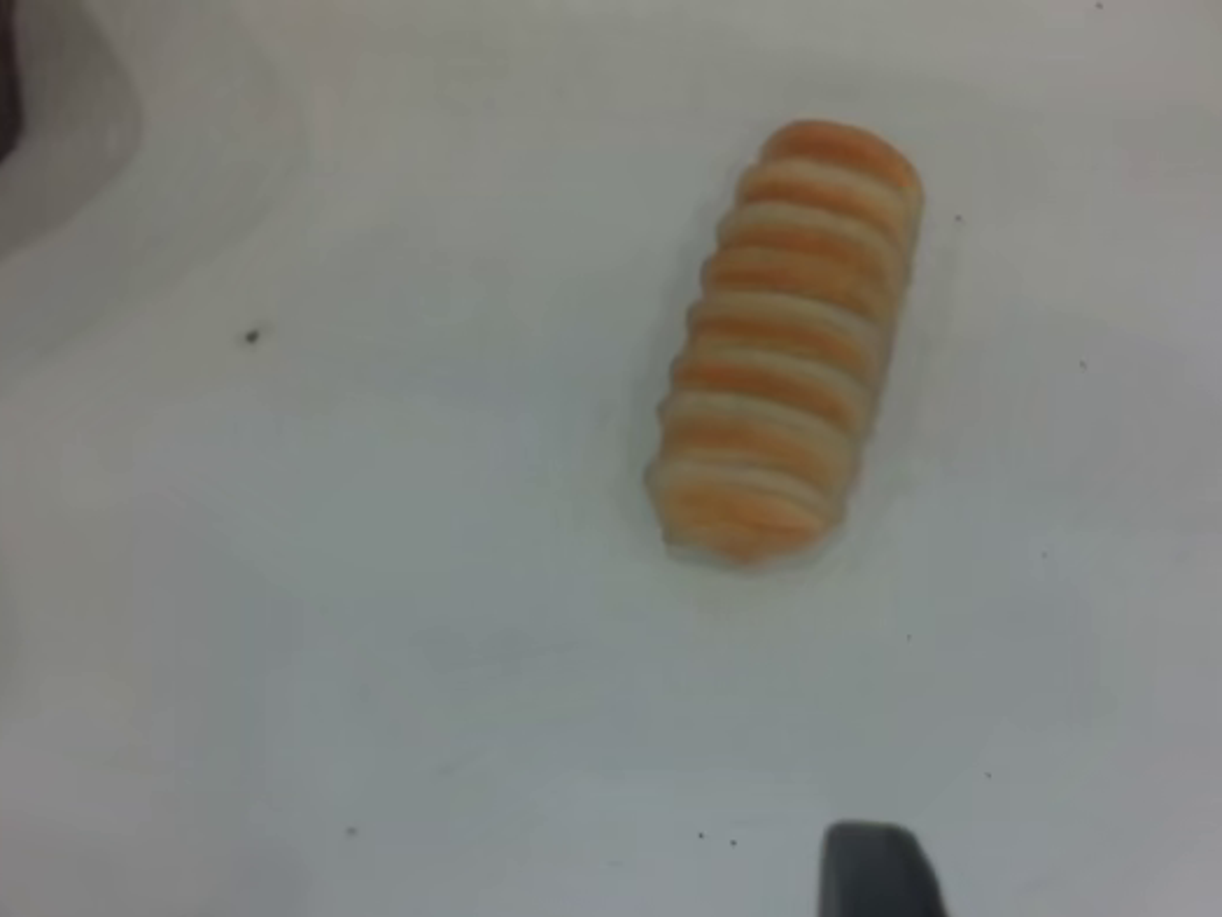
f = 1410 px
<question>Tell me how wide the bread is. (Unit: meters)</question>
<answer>0.064</answer>
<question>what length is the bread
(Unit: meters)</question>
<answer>0.144</answer>
